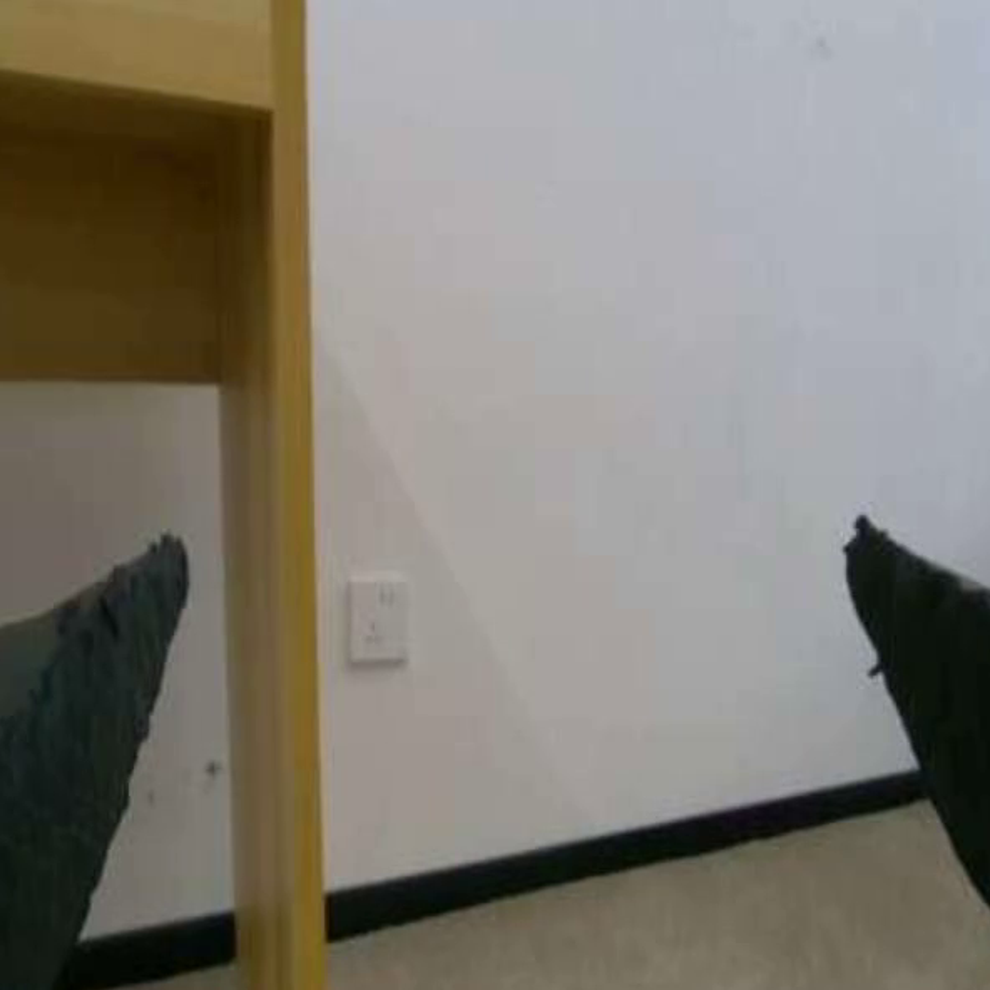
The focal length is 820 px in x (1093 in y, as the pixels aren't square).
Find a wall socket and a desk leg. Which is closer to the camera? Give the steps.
Wall socket: pixel (377, 619), depth ≈ 112.5 cm
Desk leg: pixel (281, 639), depth ≈ 61.4 cm
Compare the depths: 61.4 < 112.5
Closer to the camera: desk leg
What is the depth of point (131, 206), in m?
0.889
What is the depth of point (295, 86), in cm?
55.8
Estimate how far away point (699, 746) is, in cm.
132.8
